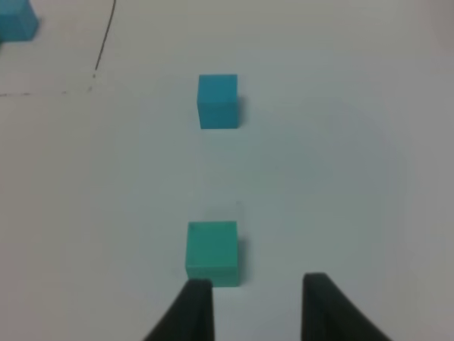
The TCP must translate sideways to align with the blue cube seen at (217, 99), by 2.0 cm left.
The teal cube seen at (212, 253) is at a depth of 35.3 cm.
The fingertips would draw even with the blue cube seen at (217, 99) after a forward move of 35.2 cm.
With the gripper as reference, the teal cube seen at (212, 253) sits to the left.
